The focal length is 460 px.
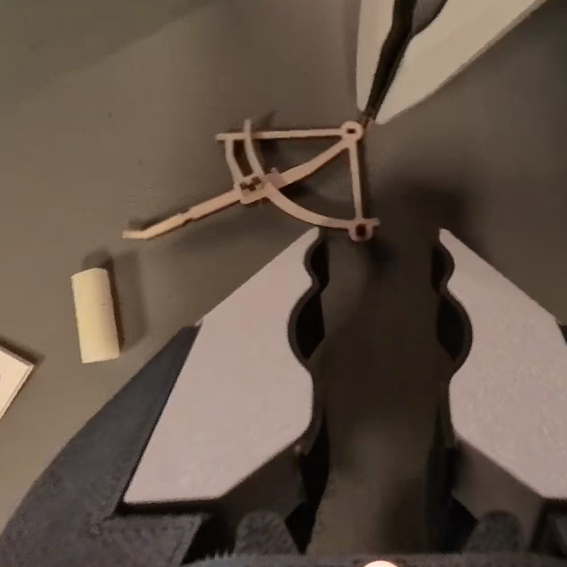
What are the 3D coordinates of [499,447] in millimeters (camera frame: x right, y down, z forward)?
(33, 25, 64)

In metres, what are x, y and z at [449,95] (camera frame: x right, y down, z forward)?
(0.063, -0.071, 0.162)

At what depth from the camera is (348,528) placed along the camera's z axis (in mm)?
135

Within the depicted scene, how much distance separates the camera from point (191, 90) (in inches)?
6.89

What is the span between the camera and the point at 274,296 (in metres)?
0.11

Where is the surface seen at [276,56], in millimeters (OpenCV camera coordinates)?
(0, -85, 174)

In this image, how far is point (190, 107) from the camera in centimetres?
17.3

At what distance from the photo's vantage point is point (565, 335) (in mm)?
81

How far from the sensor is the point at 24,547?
0.07 meters

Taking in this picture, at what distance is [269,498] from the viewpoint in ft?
0.23

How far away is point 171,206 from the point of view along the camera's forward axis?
16.6cm

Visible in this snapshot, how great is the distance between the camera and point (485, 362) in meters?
0.08
